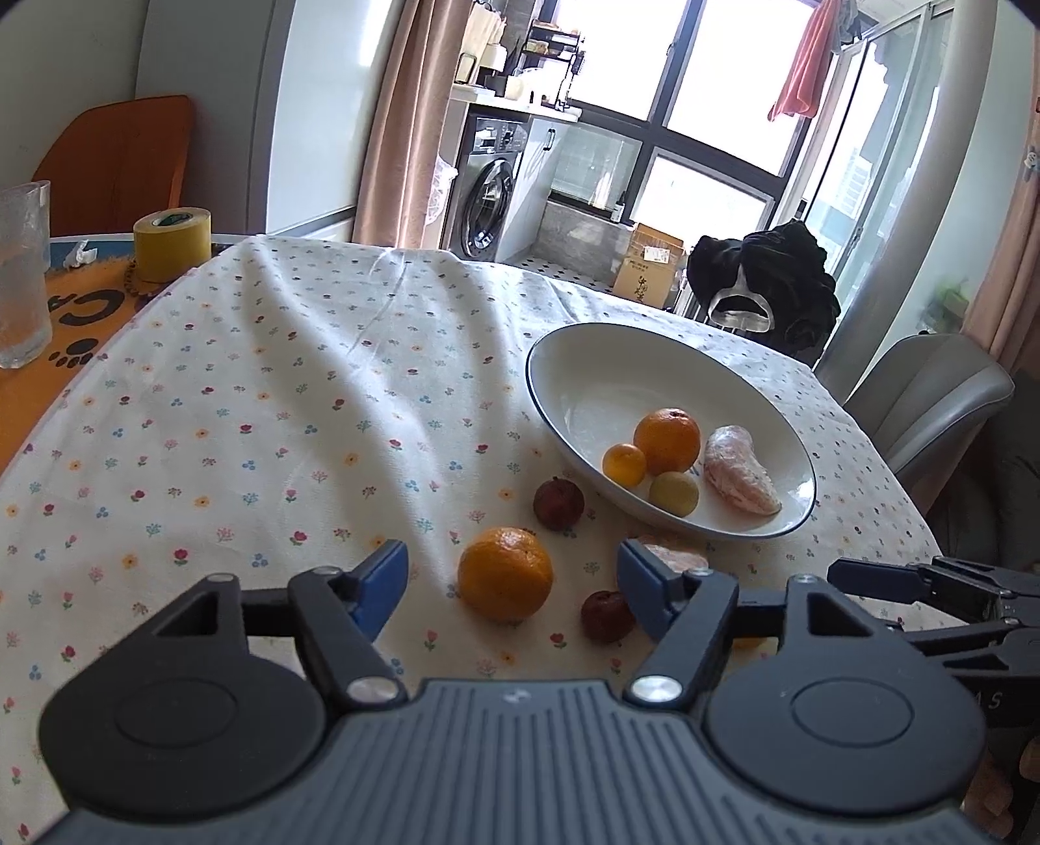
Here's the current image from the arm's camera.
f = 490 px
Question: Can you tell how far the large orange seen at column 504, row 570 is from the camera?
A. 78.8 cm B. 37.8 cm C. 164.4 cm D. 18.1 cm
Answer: D. 18.1 cm

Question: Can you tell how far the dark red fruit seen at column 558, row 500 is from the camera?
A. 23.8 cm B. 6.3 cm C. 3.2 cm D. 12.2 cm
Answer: A. 23.8 cm

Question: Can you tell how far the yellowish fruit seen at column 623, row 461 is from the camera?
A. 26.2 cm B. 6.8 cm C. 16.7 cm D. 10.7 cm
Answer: A. 26.2 cm

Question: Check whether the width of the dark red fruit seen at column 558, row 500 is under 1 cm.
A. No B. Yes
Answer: A. No

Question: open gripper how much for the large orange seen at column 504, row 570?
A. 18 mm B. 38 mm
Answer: B. 38 mm

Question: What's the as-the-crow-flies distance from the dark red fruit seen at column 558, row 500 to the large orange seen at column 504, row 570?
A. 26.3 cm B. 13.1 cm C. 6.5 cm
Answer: C. 6.5 cm

